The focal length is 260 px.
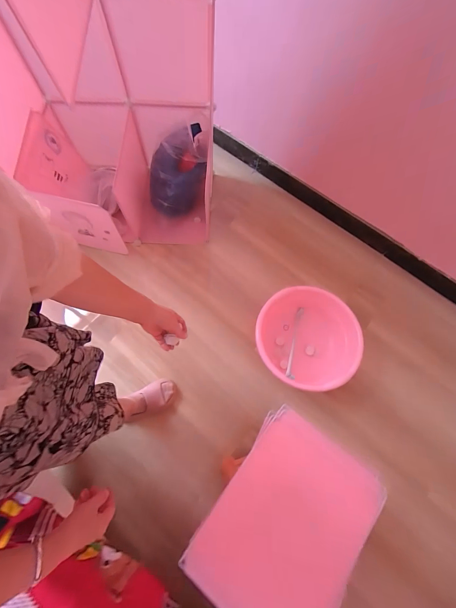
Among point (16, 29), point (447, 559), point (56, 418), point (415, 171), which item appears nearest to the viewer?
point (56, 418)

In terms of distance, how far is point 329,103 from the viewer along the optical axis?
0.960m

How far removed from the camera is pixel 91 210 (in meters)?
0.969

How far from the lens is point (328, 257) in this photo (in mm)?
1358

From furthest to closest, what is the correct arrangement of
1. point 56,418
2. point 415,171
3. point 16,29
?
1. point 415,171
2. point 16,29
3. point 56,418

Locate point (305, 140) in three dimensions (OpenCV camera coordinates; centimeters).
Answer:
(32.4, -70.8, 115.0)

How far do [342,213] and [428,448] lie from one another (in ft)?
3.567

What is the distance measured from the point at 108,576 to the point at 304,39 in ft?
4.736

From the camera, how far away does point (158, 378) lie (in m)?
1.079

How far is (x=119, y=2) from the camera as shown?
0.786 m

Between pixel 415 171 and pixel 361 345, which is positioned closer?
pixel 361 345

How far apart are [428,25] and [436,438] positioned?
1.373 meters

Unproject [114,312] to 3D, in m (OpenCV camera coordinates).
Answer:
(-0.203, 0.015, 0.448)

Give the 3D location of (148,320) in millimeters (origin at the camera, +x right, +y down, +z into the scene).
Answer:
(-161, 32, 510)

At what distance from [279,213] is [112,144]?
0.910 m

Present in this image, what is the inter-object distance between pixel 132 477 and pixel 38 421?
670 millimetres

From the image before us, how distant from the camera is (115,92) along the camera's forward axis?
106.0 cm

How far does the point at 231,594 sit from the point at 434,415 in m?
1.022

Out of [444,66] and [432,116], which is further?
[432,116]

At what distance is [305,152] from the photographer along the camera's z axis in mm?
1214

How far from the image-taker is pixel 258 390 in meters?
1.078

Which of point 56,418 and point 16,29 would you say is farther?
point 16,29

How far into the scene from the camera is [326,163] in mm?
1264
